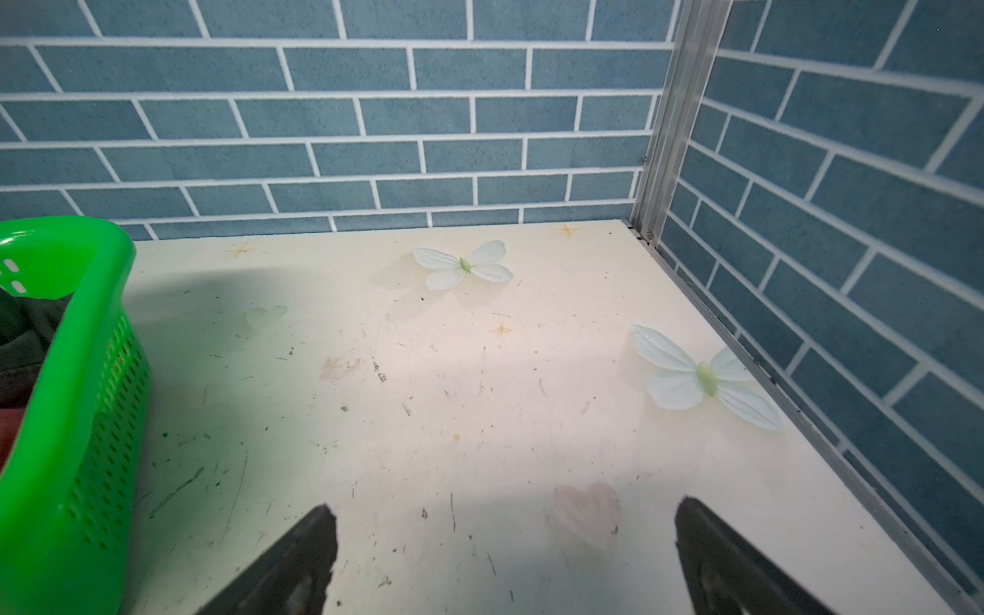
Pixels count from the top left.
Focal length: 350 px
Prompt: In order to align with the basket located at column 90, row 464, should the arm translate left or right?
Response: Left.

Prompt: How far does the arm still need to advance before the fingertips are even with the basket?
Response: 5.3 centimetres in the pointing direction.

